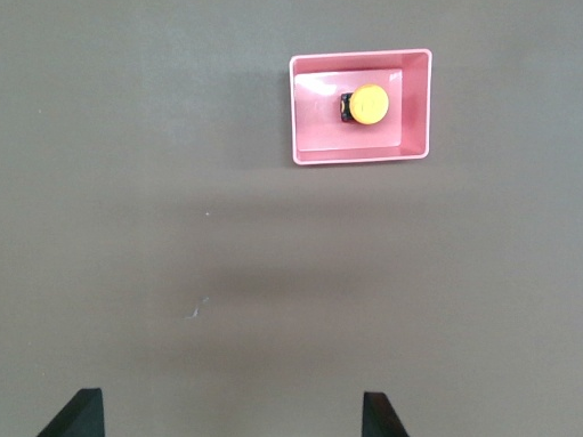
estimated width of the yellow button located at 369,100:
39 mm.
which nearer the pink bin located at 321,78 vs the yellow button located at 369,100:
The yellow button.
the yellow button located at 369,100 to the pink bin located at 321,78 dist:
95 mm.
